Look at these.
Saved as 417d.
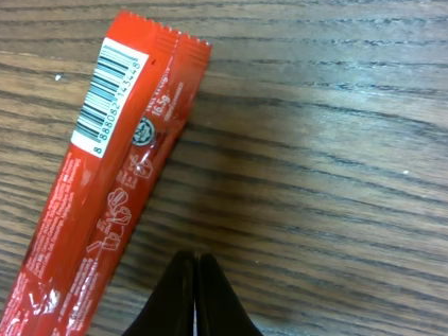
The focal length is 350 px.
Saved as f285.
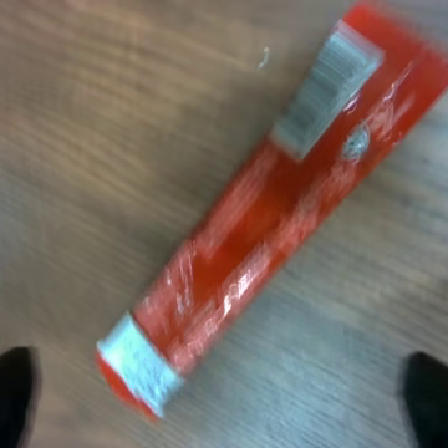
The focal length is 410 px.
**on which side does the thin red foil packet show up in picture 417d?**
left

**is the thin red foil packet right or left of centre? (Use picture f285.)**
right

